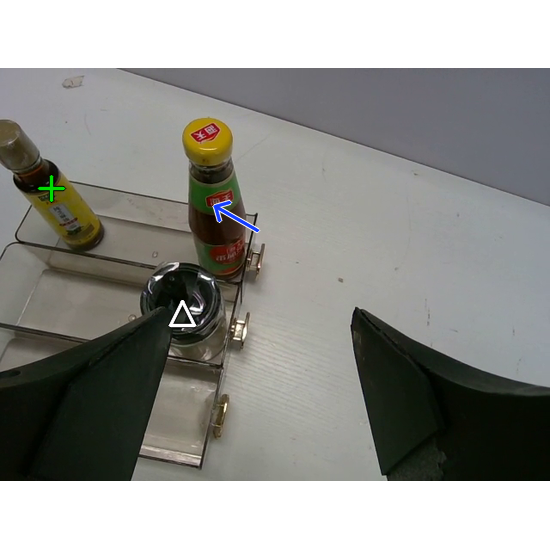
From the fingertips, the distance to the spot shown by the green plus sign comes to 0.260 m.
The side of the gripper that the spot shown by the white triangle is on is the left.
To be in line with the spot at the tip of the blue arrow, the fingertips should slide 0.041 m to the left.
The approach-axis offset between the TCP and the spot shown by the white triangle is 0.058 m.
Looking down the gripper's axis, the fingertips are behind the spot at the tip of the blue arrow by 0.128 m.
